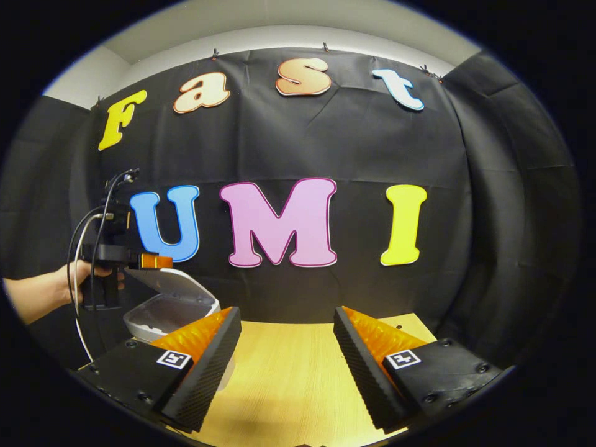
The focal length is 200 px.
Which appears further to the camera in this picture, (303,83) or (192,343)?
(303,83)

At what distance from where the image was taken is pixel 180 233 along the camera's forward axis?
644mm

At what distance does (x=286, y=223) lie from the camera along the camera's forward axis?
2.091 ft

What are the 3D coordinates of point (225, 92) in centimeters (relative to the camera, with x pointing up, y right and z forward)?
(61.1, -27.6, 59.1)

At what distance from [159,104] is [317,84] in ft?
2.318

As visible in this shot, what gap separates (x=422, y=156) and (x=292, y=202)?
574mm

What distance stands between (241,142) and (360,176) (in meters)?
0.431

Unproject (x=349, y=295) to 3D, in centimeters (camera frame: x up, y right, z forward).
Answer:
(-30.6, 20.0, 68.1)

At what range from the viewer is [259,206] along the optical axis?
0.630 metres

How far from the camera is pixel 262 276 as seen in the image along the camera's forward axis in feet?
2.180

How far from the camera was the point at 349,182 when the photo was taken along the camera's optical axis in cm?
63.2

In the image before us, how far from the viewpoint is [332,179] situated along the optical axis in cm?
63.0

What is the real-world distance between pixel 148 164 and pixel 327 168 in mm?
705

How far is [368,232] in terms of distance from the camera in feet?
2.134

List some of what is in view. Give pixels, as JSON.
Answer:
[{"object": "white garbage bin", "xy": [154, 319]}, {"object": "lid", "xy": [170, 285]}, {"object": "tabletop", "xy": [285, 385]}]

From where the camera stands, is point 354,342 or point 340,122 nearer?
point 354,342

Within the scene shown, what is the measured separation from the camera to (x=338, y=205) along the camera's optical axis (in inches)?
25.11
